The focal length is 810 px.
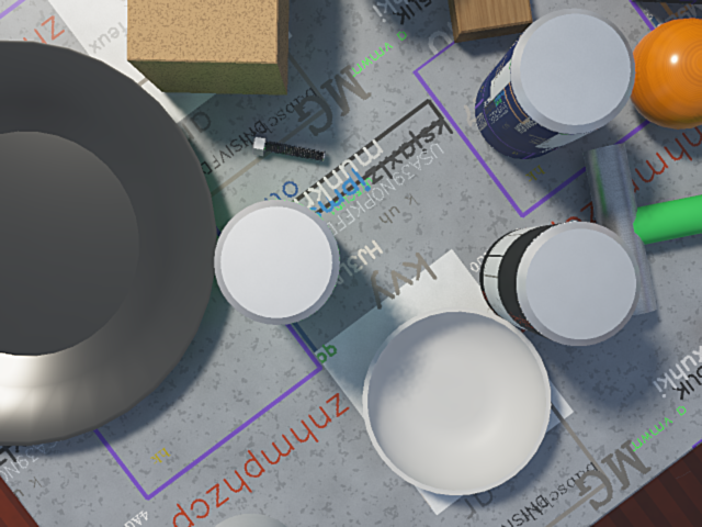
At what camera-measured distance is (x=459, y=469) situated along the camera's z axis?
52.9cm

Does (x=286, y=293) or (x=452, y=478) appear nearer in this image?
(x=286, y=293)

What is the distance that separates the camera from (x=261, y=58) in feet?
1.475

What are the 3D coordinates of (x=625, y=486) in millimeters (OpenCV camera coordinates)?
(186, 151, 546)

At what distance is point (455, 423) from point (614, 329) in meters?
0.153

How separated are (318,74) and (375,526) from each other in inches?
12.08

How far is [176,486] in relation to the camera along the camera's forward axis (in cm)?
54.2

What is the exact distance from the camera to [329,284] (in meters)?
0.421

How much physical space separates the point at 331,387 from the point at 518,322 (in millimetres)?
143

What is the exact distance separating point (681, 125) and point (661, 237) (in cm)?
7.2

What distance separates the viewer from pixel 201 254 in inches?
20.43

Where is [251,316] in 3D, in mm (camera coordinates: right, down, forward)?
(-52, 28, 422)

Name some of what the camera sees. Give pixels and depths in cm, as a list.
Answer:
- bolt (284,148): 53.1 cm
- can (276,261): 42.0 cm
- hammer (634,219): 52.0 cm

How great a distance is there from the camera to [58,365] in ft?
1.751

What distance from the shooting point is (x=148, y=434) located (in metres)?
0.542

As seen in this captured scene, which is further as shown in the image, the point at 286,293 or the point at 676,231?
the point at 676,231

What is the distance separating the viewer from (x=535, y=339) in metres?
0.544
